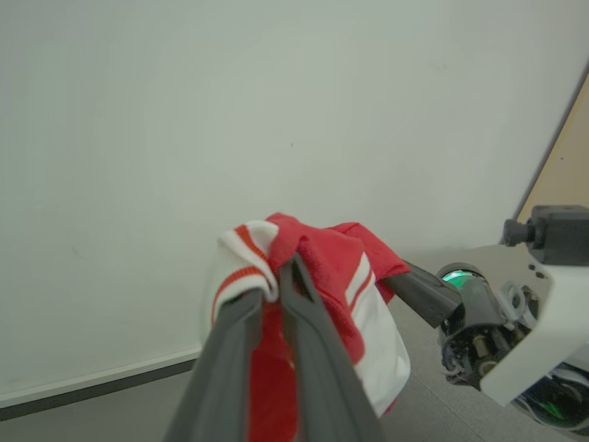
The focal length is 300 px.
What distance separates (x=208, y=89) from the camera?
515mm

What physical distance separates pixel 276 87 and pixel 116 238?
41.7cm

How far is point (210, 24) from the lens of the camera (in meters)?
0.48

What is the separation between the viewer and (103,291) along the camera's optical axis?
0.53 metres

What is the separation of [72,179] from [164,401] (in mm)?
535

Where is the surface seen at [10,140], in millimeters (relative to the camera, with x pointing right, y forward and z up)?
(-400, 374, 116)

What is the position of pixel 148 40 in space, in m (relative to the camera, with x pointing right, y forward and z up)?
(-0.221, 0.434, 0.274)

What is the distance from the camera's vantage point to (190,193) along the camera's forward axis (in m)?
0.56

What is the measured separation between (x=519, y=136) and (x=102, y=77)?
1484mm

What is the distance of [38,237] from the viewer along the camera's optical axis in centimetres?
43.4

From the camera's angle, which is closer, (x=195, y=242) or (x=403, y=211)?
(x=195, y=242)

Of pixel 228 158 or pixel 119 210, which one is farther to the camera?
pixel 228 158

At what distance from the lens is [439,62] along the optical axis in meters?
0.83

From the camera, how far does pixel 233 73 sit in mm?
530

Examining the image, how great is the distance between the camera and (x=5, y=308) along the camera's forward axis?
1.435ft

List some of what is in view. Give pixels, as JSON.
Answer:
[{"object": "striped cloth", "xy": [324, 264]}]

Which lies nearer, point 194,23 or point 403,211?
point 194,23

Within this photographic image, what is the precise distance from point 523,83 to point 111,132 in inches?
53.27
